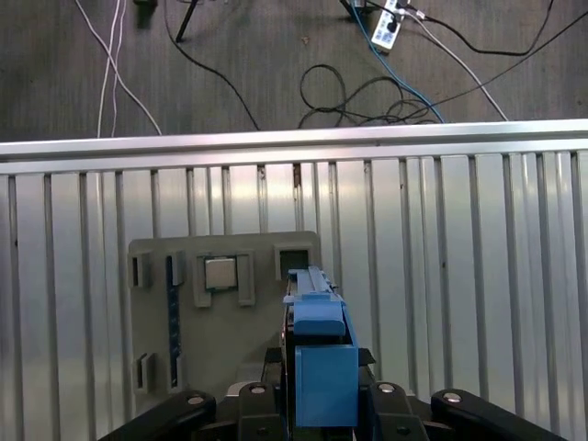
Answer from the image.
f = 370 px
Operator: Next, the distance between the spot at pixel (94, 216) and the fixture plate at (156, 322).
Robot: 13.7 centimeters
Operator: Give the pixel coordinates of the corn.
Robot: Can't see any corn
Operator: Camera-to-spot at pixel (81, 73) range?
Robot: 125.6 centimeters
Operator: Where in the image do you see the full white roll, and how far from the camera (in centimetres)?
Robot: Full white roll not found
